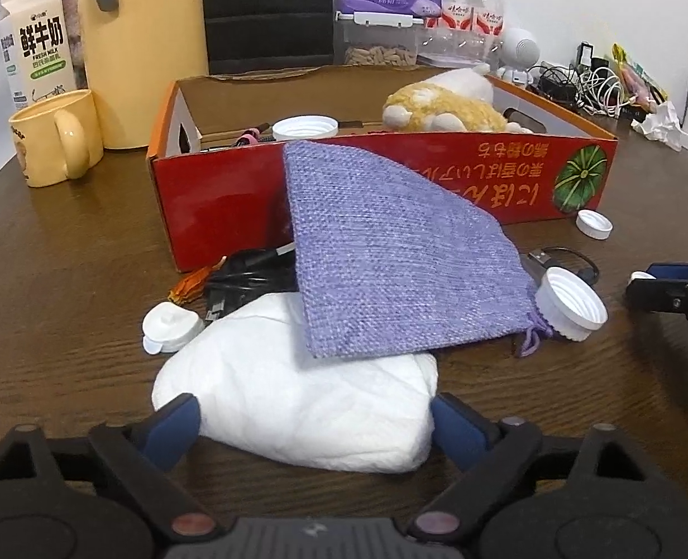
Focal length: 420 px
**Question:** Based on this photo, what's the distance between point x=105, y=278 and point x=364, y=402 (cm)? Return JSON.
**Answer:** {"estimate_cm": 17.6}

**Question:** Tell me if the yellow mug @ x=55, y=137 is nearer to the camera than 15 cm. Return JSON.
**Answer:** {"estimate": false}

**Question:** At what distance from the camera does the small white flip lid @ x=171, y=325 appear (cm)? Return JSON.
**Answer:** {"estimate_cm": 18.0}

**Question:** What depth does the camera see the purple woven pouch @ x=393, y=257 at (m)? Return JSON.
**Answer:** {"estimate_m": 0.169}

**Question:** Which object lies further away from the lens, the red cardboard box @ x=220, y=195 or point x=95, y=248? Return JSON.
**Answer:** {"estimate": "point x=95, y=248"}

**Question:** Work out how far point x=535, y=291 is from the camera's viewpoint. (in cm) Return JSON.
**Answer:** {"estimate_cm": 20.5}

